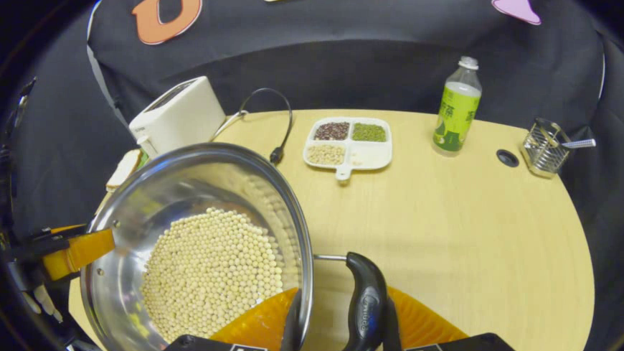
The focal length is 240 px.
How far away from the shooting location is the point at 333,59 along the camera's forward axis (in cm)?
52.9

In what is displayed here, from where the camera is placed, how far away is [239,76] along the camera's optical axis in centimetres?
58.9

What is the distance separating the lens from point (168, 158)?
0.727 ft

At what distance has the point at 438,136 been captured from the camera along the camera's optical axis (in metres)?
0.381

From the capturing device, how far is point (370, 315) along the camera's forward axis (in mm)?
96

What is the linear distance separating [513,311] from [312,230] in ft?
1.092

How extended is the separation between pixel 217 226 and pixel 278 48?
527 mm

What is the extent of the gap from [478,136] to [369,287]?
49.8 cm

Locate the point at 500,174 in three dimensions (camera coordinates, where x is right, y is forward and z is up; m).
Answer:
(0.359, 0.336, 0.016)

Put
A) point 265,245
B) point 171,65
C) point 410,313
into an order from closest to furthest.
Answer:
point 410,313, point 265,245, point 171,65

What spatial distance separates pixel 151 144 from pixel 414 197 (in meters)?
0.510

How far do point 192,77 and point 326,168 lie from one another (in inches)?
21.75

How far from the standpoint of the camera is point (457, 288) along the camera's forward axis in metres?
0.218

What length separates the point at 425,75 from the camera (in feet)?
1.670

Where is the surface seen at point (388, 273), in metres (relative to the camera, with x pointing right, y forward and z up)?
(0.097, 0.258, -0.142)

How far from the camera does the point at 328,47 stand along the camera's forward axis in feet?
1.655

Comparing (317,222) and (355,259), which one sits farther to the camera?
(317,222)

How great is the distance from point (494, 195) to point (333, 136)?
330mm

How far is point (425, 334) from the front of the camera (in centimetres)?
6.9

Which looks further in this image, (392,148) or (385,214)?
(392,148)

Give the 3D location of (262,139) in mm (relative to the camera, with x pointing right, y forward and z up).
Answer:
(-110, 503, 92)

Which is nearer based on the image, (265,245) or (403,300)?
(403,300)

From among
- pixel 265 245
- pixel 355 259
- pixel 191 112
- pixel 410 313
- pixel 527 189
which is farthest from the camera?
pixel 191 112
